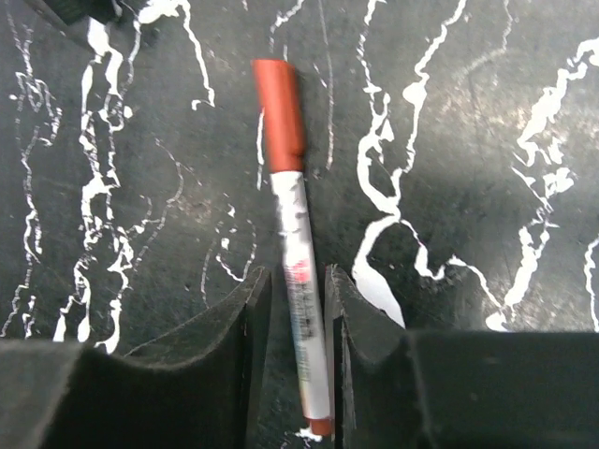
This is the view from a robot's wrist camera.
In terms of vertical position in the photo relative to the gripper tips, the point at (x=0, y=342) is further down.
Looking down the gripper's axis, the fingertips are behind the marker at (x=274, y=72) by 4.9 centimetres.
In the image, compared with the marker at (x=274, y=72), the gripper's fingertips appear lower.
